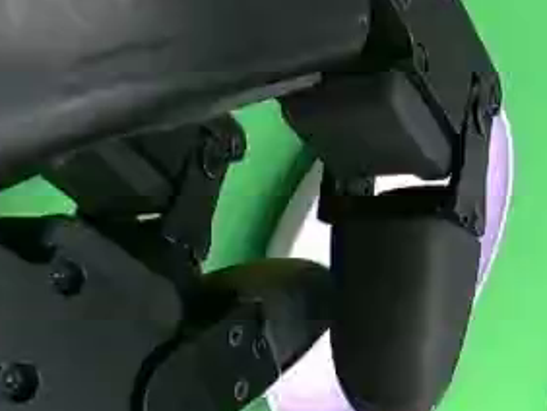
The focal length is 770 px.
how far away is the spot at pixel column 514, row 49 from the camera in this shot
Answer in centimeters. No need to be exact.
About 43 cm.
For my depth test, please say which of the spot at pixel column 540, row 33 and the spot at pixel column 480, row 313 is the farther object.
The spot at pixel column 480, row 313.
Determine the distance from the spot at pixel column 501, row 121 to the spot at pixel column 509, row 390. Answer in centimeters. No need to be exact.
About 37 cm.
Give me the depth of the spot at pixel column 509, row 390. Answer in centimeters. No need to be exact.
About 68 cm.
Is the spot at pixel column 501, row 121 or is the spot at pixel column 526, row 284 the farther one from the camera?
The spot at pixel column 526, row 284.
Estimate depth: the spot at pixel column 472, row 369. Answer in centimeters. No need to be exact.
About 58 cm.
